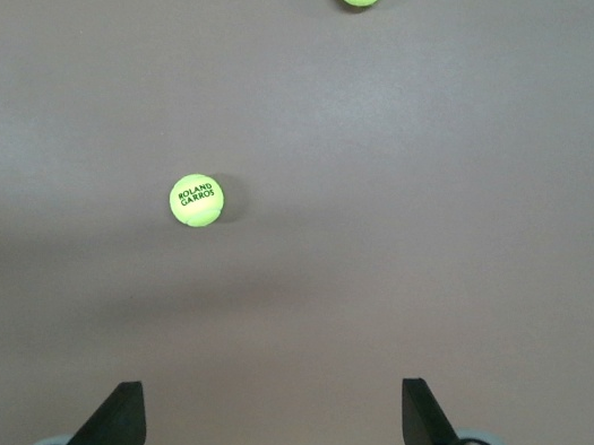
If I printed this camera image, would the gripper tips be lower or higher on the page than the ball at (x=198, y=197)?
lower

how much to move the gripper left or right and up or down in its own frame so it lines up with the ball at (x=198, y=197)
left by 11.4 cm; up by 5.3 cm

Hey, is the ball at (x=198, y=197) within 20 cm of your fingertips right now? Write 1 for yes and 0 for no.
0

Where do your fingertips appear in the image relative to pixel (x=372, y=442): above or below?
above

